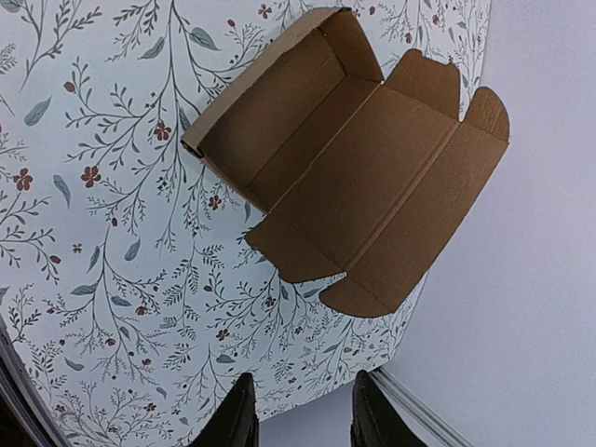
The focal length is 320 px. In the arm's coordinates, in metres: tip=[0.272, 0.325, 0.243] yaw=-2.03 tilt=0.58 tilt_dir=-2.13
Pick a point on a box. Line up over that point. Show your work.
Box: pixel (363, 168)
Where the gripper would land: (158, 182)
Gap right in the image ≈ 0.154 m
Gap up in the image ≈ 0.006 m
Image right, in the arm's axes = (cos(yaw), sin(yaw)) = (cos(-2.03), sin(-2.03)) = (-0.443, -0.896)
Image up, in the arm's axes = (-sin(yaw), cos(yaw)) = (0.896, -0.443)
Move = gap right · image right + gap up · image up = 0.154 · (-0.443, -0.896) + 0.006 · (0.896, -0.443) = (-0.063, -0.141) m
New position = tip + move = (0.272, 0.325) + (-0.063, -0.141) = (0.209, 0.184) m
Distance to move = √((-0.063)² + (-0.141)²) = 0.154 m
Already lined up (within 0.02 m)? 0.154 ≥ 0.02, so no
